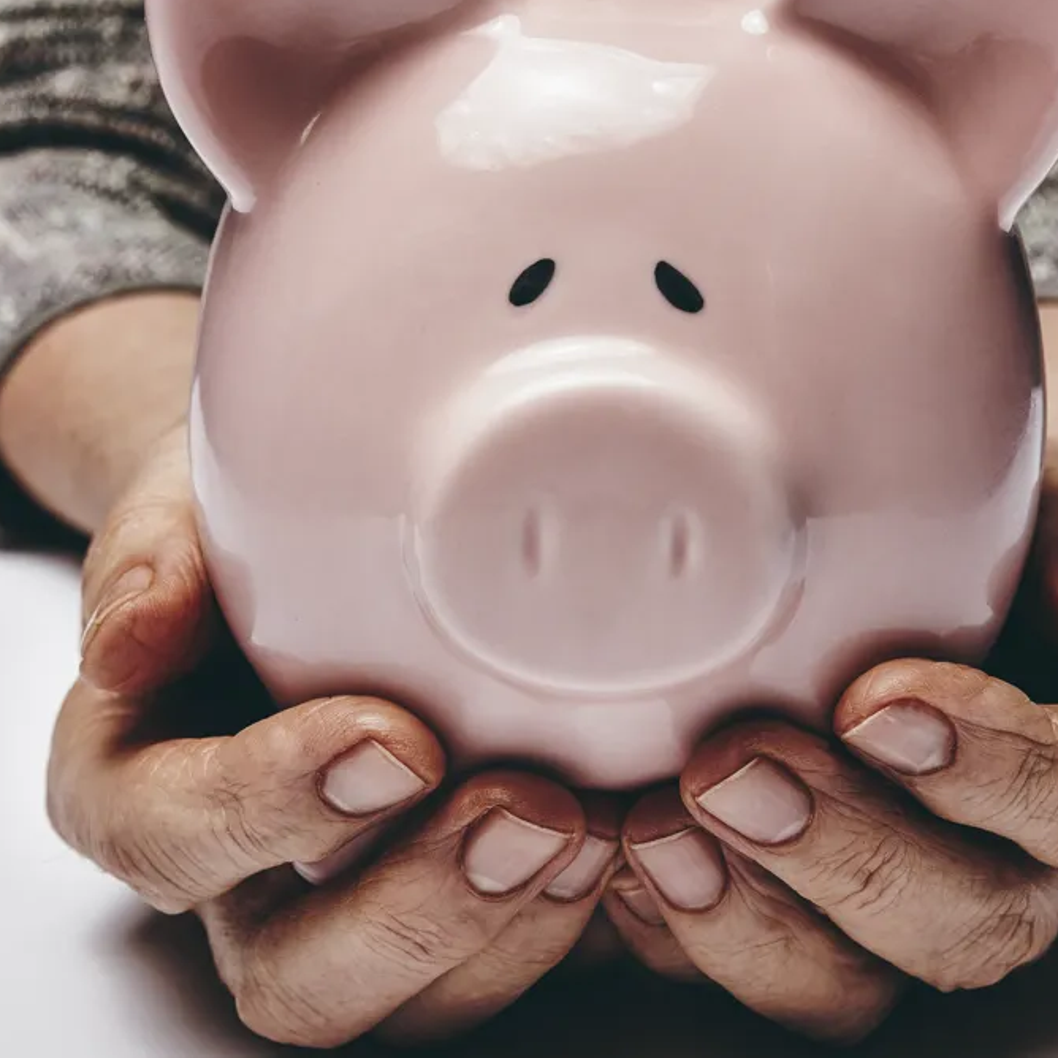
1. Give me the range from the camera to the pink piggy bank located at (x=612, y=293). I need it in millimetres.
Around 459 mm.
